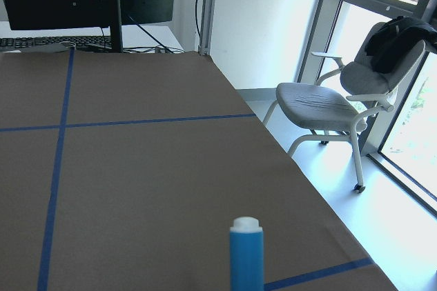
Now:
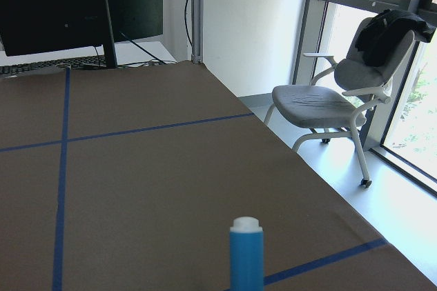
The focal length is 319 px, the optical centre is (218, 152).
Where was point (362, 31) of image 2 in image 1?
[373, 35]
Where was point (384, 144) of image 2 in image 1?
[382, 151]
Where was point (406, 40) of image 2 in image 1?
[417, 49]
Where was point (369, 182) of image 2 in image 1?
[363, 188]
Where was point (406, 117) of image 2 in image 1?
[407, 123]
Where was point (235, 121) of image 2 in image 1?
[236, 120]
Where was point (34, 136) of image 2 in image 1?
[33, 118]
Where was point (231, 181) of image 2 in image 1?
[226, 184]
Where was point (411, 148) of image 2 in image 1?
[407, 154]
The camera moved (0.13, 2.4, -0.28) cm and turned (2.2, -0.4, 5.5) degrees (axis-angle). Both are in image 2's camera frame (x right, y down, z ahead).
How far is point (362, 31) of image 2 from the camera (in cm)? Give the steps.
In image 1: (373, 35)
Lens distortion: small
Without the rotation = (373, 35) rotated by (-2.2, 0.4, -5.5) degrees = (362, 34)
Parallax in y = 34 − 31 = 3 px, too small to triangulate
Estimated depth ≈ 178.0 cm
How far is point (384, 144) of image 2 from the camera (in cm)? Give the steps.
In image 1: (382, 151)
Lens distortion: small
Without the rotation = (382, 151) rotated by (-2.2, 0.4, -5.5) degrees = (385, 147)
Parallax in y = 147 − 144 = 3 px, too small to triangulate
Estimated depth ≈ 229.6 cm
